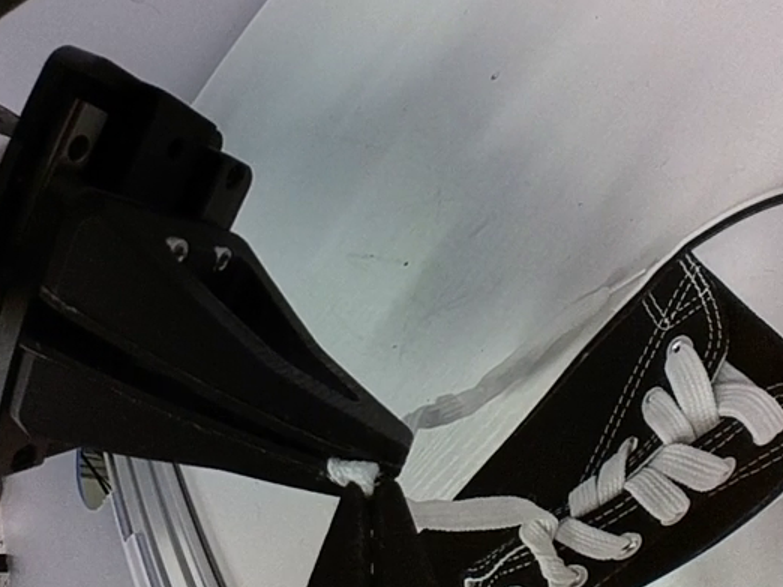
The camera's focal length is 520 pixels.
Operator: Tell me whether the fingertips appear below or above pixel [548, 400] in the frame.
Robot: Below
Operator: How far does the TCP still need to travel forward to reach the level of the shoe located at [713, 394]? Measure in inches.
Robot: 0.9 in
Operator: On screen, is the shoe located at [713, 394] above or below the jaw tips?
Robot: Above
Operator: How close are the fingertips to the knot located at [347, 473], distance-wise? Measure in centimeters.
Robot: 1.1 cm
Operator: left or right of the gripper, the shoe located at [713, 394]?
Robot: Right
